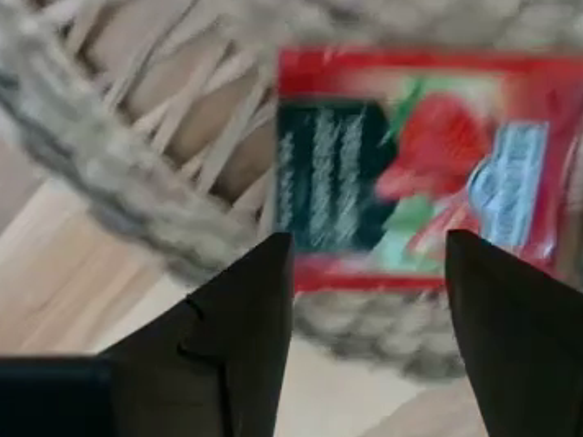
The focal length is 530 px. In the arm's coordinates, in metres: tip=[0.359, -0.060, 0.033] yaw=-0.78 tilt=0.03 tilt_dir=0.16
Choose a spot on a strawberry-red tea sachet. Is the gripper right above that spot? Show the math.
Strawberry-red tea sachet: at (428, 135)
Going straight down, the gripper lands at: (361, 201)
Gap right in the image ≈ 0.016 m
Gap up in the image ≈ 0.018 m
Image right, in the arm's axes = (cos(yaw), sin(yaw)) = (cos(-0.78), sin(-0.78)) = (0.711, -0.703)
Image up, in the arm's axes = (-sin(yaw), cos(yaw)) = (0.703, 0.711)
Move = gap right × image right + gap up × image up = 0.016 × (0.711, -0.703) + 0.018 × (0.703, 0.711) = (0.024, 0.002) m
New position = tip + move = (0.359, -0.060) + (0.024, 0.002) = (0.383, -0.058) m
Distance to move = √(0.024² + 0.002²) = 0.024 m
Lined up (within 0.02 m)? 0.024 ≥ 0.02, so no
